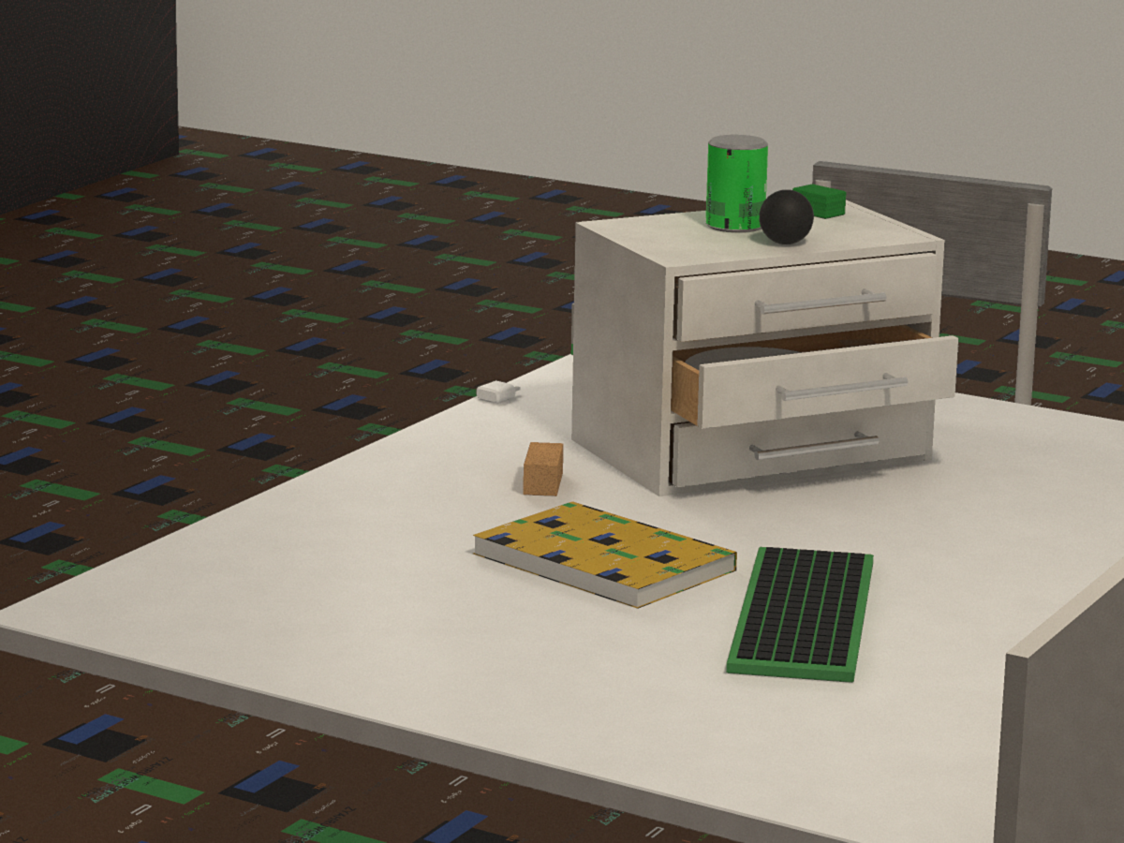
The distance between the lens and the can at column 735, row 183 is 11.8ft.
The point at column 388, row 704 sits 9.4ft from the camera.
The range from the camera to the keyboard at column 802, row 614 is 10.2ft.
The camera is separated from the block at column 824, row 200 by 12.1ft.
